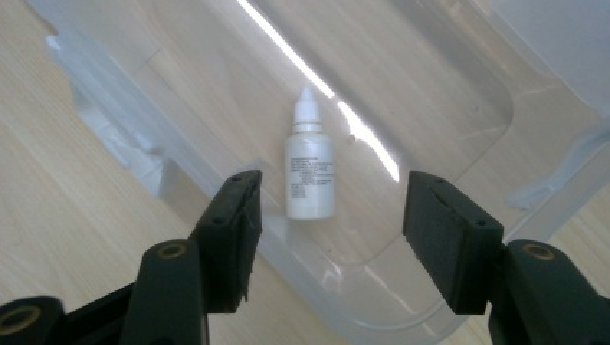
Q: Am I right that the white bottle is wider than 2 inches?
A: No.
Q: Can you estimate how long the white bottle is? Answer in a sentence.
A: Taking its longest dimension, the white bottle measures about 3.3 inches.
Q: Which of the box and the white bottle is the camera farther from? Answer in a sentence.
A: From the camera's viewpoint, the farther of the box and the white bottle is the box.
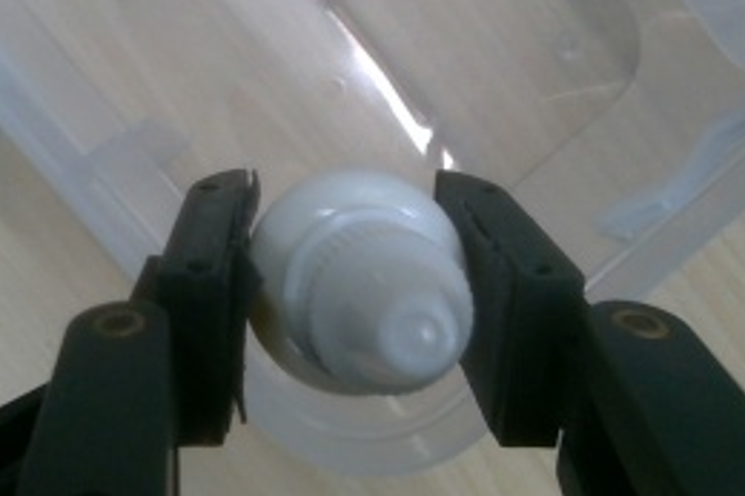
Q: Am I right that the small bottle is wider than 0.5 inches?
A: Yes.
